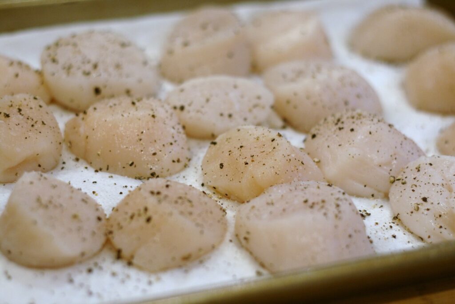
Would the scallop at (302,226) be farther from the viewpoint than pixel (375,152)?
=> Nope
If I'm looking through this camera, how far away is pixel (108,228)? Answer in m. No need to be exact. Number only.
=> 0.25
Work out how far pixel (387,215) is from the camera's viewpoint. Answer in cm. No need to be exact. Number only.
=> 27
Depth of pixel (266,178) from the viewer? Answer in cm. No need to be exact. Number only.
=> 27
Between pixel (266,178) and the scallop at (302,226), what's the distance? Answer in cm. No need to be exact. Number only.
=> 3
